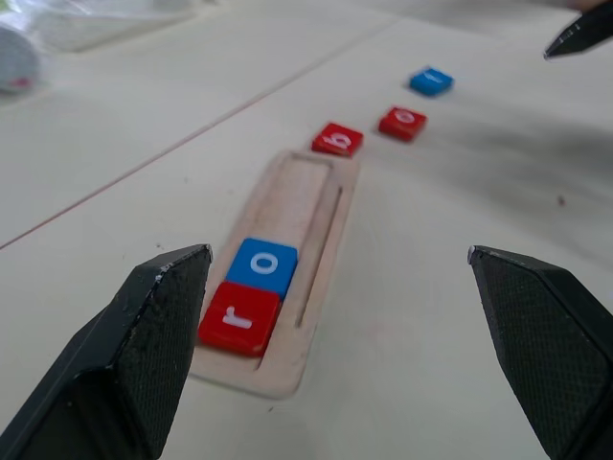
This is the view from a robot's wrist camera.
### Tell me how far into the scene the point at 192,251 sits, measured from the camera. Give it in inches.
3.6 inches

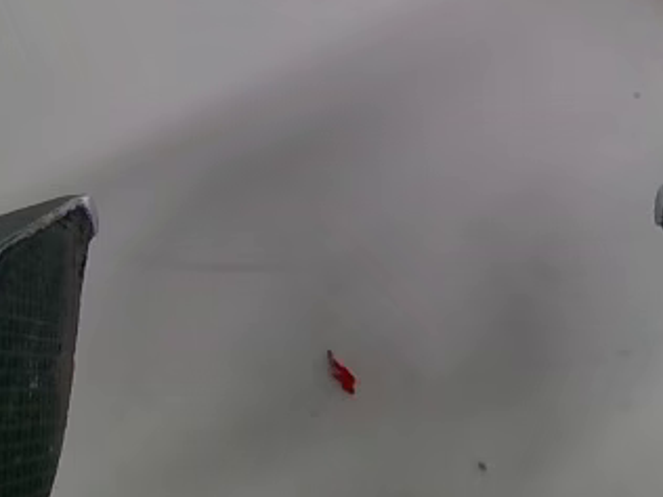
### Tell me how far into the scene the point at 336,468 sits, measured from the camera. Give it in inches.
6.1 inches

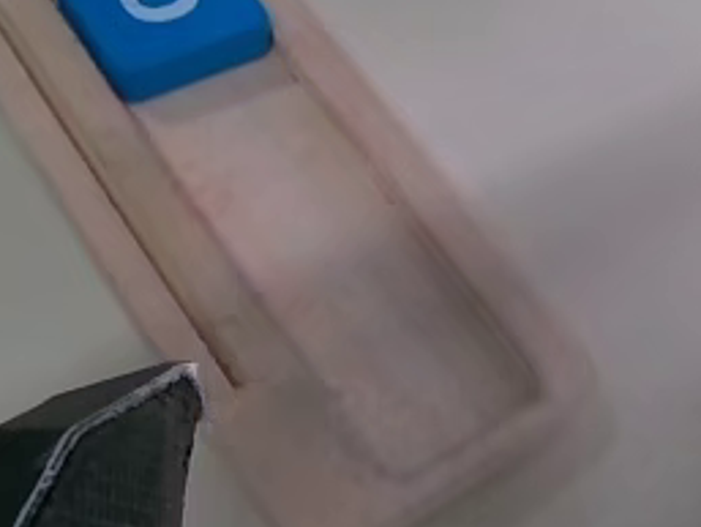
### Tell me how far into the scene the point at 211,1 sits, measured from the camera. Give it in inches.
8.4 inches

